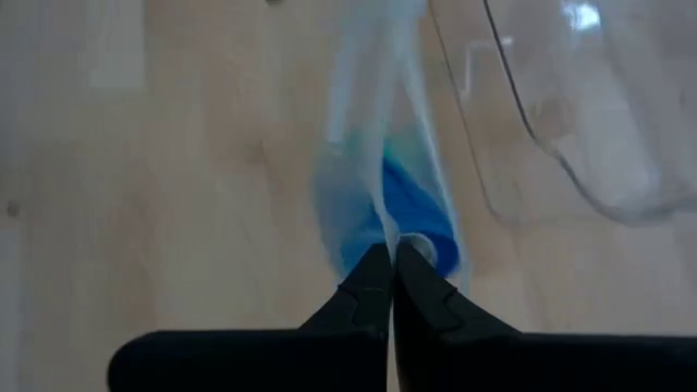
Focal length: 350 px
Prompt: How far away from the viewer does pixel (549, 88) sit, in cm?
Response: about 29.4 centimetres

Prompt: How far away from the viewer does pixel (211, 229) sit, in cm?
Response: about 25.2 centimetres

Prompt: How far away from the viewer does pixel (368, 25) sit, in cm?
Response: about 29.7 centimetres

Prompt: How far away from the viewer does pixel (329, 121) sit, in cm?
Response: about 27.6 centimetres

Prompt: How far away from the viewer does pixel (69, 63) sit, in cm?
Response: about 27.4 centimetres

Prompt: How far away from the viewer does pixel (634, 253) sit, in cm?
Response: about 26.8 centimetres

